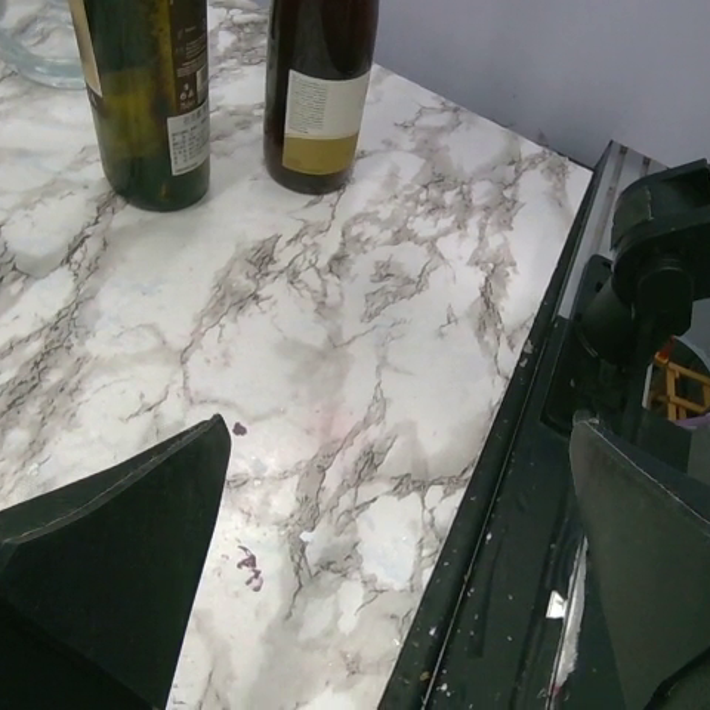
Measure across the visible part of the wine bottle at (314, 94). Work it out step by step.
Real size ≈ 7.1 cm
Opposite edges: (266, 91), (365, 98)
Size in pixels = √((365 − 266)² + (98 − 91)²) = 99 px
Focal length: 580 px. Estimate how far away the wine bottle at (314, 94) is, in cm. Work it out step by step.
Distance = focal length × real size / size in pixels = 580 × 7.1 / 99 = 41.6 cm
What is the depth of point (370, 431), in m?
0.372
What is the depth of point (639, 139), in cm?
64.6
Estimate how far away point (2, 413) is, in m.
0.314
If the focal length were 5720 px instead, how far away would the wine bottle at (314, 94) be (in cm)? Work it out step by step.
Distance = focal length × real size / size in pixels = 5720 × 7.1 / 99 = 410.2 cm
